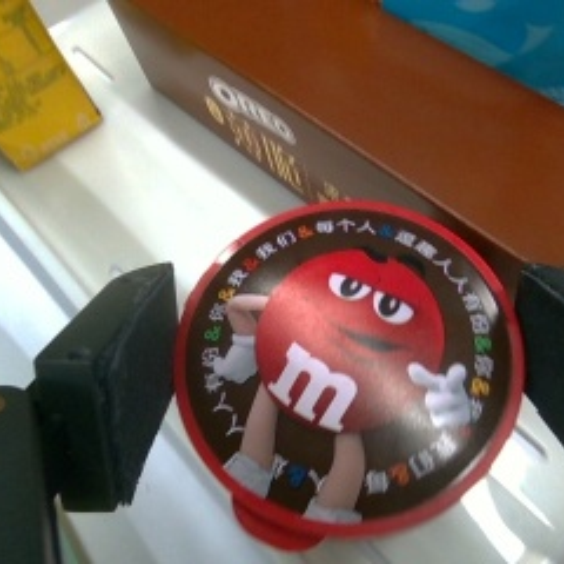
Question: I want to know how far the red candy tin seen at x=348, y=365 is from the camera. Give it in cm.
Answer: about 8.4 centimetres

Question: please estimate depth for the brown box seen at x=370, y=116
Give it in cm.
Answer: about 14.3 centimetres

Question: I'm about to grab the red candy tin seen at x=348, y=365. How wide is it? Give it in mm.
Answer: about 58 millimetres

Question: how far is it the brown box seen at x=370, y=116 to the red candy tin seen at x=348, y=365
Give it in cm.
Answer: about 8.5 centimetres

